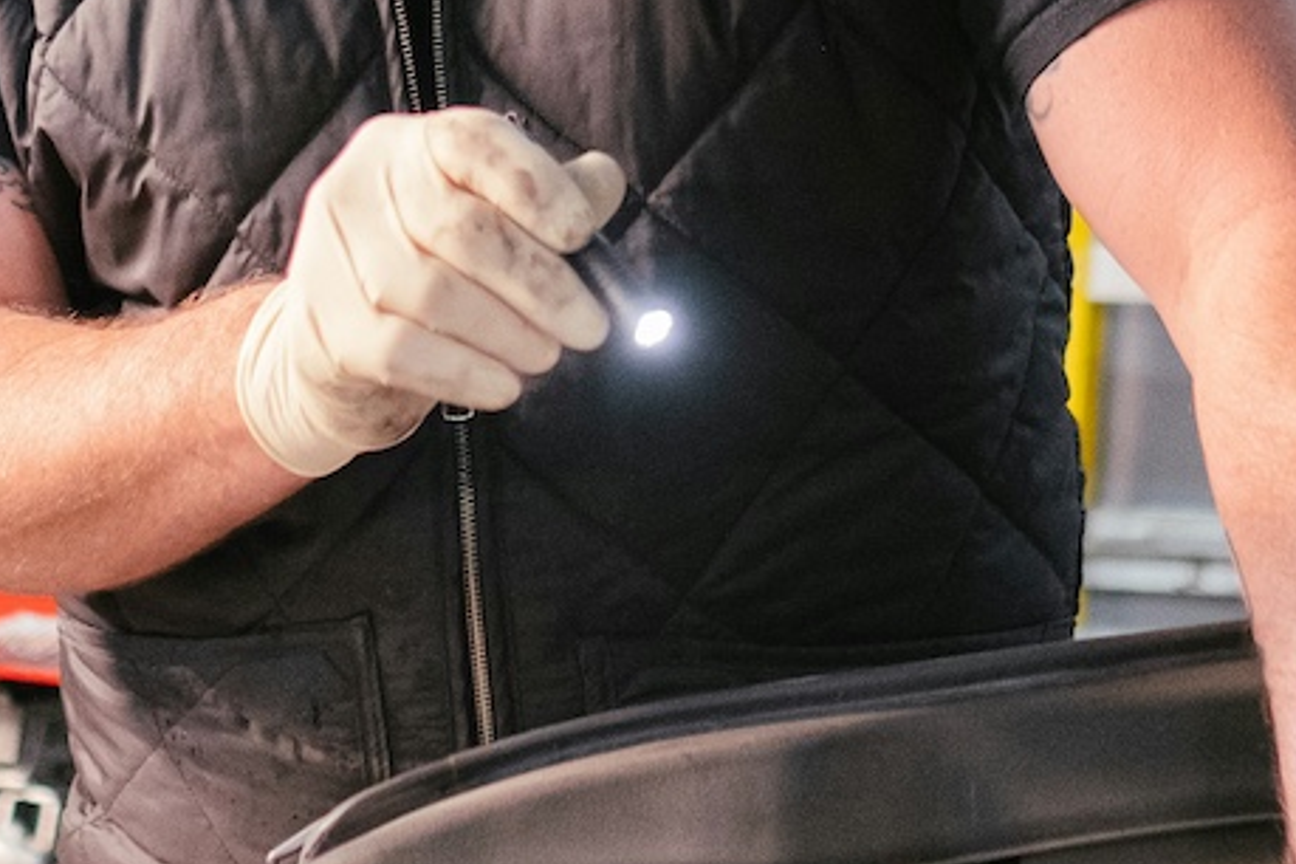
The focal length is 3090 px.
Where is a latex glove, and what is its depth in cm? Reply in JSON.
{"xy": [422, 286], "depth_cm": 113.8}
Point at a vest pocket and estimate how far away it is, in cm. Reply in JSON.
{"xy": [218, 738], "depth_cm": 140.4}
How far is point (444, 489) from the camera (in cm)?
134.3
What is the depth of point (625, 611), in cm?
136.0
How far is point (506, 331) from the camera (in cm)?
115.5
